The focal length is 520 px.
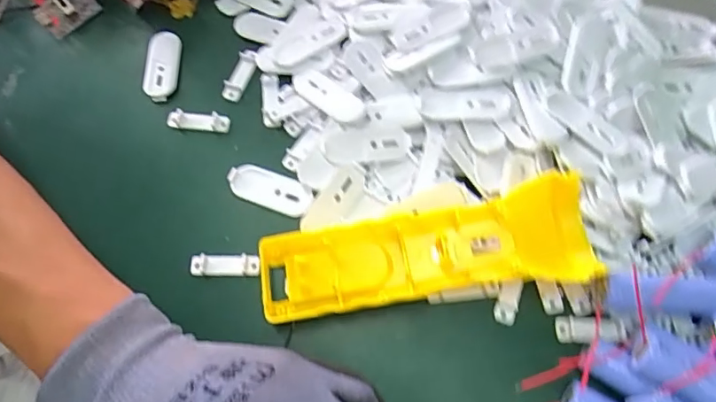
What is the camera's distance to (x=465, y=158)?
28.1cm

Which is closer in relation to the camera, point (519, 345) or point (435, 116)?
point (519, 345)

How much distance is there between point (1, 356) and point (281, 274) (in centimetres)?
21.9

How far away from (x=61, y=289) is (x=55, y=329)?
20mm

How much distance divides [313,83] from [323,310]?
13.6 centimetres

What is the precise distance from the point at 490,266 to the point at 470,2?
16.3 cm

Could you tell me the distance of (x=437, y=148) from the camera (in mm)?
286

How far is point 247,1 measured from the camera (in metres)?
0.345

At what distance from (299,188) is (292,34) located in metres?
0.105

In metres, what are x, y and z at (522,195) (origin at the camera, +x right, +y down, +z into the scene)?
(0.079, -0.003, 0.252)

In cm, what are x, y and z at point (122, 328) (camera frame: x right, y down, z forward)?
(-10.3, 5.6, 22.8)

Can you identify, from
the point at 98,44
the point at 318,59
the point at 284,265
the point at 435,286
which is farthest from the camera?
the point at 98,44

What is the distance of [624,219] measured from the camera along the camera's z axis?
26.2cm

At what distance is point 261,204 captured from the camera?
0.967 ft

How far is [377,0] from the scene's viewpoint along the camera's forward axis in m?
0.314

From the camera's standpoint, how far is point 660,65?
28.1 cm

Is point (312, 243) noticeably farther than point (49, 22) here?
No

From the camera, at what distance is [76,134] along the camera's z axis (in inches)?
12.74

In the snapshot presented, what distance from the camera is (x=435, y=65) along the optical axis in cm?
29.4

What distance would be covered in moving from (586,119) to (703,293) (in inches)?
3.92

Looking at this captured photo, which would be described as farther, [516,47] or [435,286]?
[516,47]

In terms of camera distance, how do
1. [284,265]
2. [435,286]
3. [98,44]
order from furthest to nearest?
[98,44] > [284,265] > [435,286]

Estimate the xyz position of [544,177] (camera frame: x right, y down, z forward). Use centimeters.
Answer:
(8.9, -1.1, 24.9)
